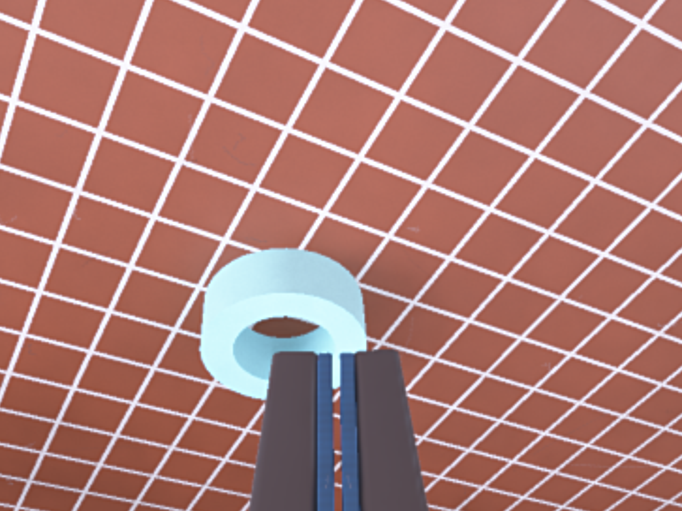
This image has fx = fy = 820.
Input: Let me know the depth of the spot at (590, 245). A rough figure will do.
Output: Around 26 centimetres
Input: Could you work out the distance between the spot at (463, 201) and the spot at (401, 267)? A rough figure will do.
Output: Around 3 centimetres
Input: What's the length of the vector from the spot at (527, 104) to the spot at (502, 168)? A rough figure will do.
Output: Around 2 centimetres
